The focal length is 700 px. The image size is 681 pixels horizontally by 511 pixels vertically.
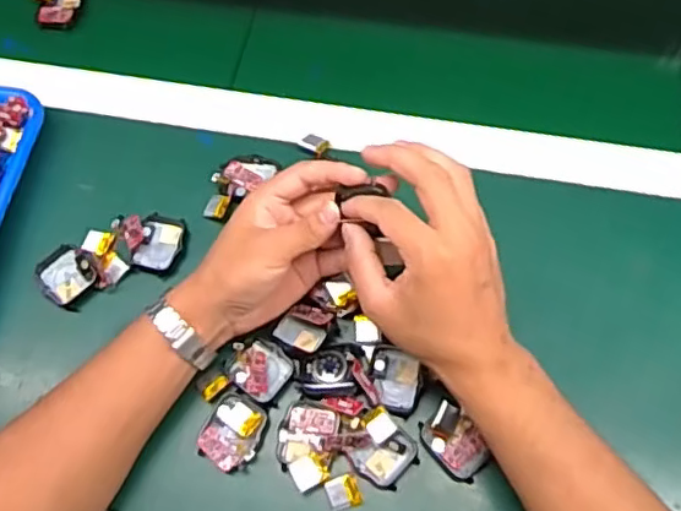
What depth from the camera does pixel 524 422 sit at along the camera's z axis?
1.317 ft

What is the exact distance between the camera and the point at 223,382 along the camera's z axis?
1.587 feet

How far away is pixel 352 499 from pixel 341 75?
35.5cm

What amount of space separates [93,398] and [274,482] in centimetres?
13.0

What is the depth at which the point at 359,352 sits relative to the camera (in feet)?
1.610

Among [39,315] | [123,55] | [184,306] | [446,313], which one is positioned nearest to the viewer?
[446,313]

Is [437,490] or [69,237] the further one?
[69,237]

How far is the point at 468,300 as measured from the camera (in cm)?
40.3

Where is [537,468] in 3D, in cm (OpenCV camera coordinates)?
(11.0, 11.9, 39.9)

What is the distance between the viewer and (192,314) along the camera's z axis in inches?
17.70

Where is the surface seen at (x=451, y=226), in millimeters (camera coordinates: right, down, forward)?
(64, -17, 401)

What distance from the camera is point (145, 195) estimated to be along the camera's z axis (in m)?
0.557

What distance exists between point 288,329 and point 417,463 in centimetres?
12.6

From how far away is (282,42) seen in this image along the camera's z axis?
600mm

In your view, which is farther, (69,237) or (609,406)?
(69,237)

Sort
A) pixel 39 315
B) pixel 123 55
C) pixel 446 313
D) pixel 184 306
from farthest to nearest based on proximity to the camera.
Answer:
pixel 123 55 > pixel 39 315 > pixel 184 306 > pixel 446 313

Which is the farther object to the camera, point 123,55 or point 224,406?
point 123,55

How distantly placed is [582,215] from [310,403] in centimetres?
25.2

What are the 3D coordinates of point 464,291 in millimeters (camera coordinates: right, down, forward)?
(70, 20, 398)

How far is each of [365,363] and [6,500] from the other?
23.4 cm

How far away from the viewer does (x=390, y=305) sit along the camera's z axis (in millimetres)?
414

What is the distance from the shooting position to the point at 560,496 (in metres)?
0.394

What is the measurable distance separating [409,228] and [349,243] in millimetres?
50
